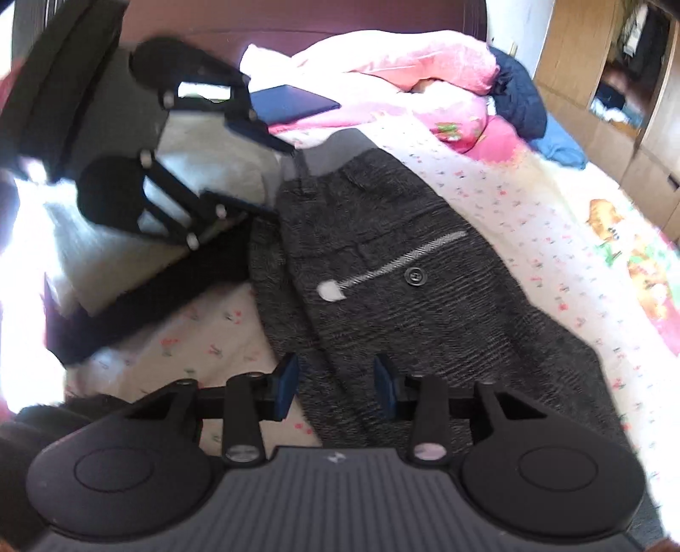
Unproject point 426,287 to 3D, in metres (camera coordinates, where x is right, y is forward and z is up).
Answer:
(0.064, 0.216, -0.002)

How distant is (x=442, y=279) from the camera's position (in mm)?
220

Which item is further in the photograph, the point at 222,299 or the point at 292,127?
the point at 292,127

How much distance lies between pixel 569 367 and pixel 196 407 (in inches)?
9.23

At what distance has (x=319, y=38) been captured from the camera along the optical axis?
2.094 ft

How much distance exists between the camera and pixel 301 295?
20.4 centimetres

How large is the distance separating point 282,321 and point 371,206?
0.117 m

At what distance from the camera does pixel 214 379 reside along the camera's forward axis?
0.188 meters

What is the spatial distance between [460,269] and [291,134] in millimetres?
268

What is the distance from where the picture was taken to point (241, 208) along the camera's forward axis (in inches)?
8.00

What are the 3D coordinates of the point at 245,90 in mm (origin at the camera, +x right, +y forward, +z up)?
(-61, 174, 130)

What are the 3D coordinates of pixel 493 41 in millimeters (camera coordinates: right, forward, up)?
(834, 1121, 1289)

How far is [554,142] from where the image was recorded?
619 mm

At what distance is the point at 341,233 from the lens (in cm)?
23.8

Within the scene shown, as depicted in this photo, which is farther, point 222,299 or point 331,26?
point 331,26

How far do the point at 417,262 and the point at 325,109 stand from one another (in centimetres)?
37.1

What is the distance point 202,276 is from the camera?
0.213 m

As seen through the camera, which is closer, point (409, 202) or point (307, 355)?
point (307, 355)

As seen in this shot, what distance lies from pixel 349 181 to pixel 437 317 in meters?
0.134

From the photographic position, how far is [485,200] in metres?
0.361

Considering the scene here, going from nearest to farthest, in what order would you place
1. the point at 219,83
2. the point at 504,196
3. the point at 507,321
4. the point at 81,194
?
the point at 81,194 < the point at 219,83 < the point at 507,321 < the point at 504,196

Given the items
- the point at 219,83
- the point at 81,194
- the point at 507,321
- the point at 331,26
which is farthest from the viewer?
the point at 331,26

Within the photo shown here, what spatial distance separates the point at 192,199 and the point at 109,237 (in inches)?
2.35
